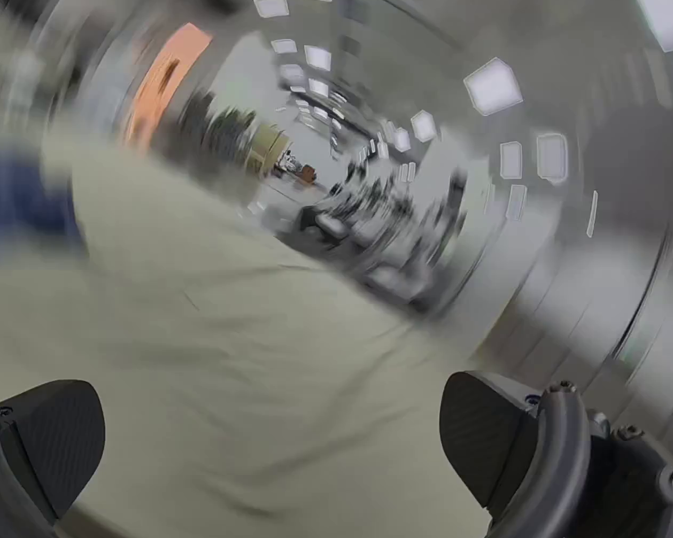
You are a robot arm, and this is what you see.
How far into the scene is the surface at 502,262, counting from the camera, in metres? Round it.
3.2
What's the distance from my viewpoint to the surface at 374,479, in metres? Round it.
0.4
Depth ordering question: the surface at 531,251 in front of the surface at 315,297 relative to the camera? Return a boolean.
false
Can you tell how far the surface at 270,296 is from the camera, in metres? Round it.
0.7
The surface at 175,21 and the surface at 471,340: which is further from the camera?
surface at 175,21
